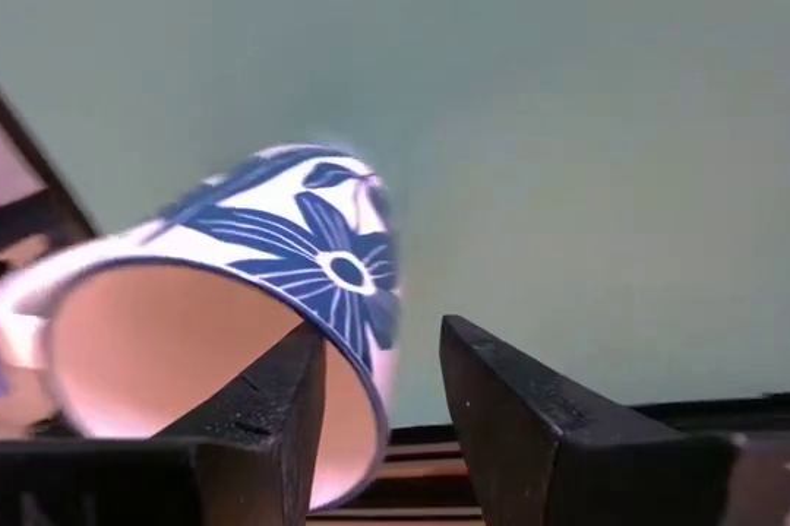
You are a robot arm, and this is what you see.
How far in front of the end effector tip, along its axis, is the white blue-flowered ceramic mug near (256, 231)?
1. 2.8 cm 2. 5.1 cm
1
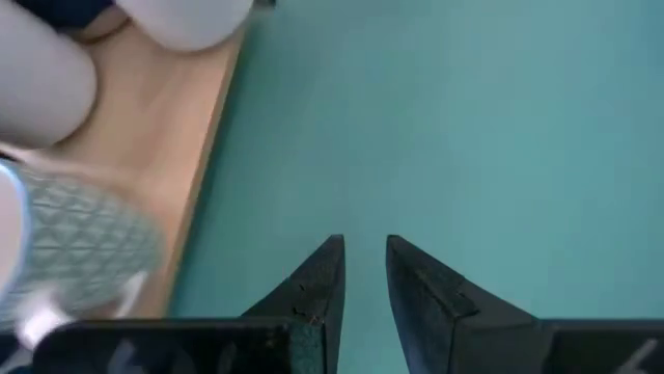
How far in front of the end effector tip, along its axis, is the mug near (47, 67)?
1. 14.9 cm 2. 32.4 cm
1
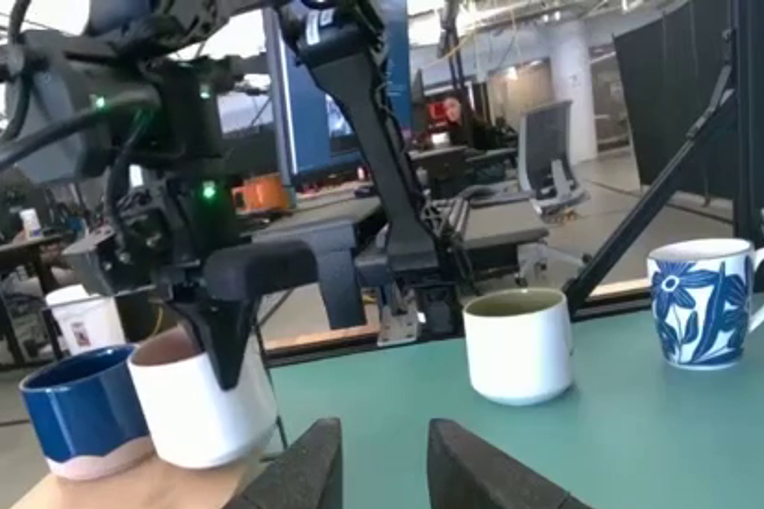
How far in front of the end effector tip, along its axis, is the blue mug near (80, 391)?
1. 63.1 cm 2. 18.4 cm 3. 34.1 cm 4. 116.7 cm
3
